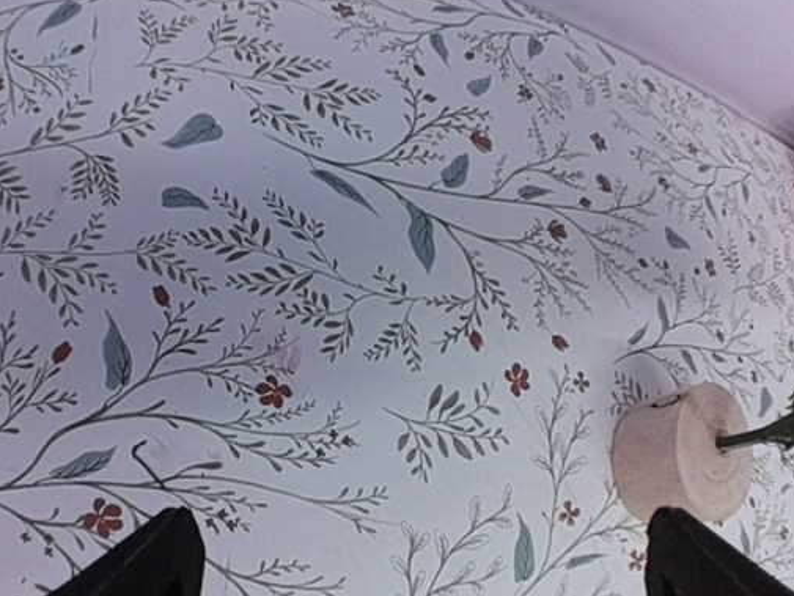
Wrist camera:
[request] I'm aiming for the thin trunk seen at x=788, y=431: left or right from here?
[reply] right
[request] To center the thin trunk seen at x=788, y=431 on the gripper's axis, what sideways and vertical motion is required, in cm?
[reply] right: 18 cm and down: 8 cm
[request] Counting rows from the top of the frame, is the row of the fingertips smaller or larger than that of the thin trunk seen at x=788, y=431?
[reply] larger
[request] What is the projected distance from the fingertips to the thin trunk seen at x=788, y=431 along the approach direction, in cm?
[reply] 10 cm
